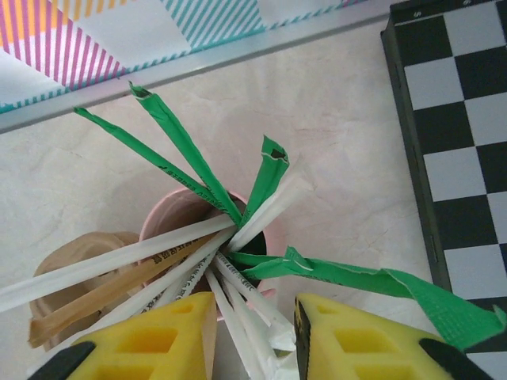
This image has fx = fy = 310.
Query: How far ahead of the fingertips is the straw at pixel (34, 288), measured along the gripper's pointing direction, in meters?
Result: 0.065 meters.
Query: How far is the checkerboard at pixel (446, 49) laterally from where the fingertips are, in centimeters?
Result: 16.6 centimeters to the right.
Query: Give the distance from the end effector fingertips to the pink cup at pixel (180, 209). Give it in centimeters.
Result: 16.8 centimeters.
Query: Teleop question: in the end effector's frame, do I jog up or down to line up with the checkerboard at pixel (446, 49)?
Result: Up.
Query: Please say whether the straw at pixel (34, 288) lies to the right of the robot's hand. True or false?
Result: False.
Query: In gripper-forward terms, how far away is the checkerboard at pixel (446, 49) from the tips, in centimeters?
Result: 22.4 centimeters.
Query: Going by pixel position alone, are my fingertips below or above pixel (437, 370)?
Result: Above.
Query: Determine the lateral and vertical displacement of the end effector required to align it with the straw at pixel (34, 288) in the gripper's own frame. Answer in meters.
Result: 0.125 meters to the left; 0.055 meters down.
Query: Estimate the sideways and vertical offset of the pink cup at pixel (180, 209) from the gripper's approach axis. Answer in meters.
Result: 0.058 meters to the left; 0.051 meters down.
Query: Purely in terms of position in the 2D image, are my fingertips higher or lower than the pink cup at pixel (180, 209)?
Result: Lower.
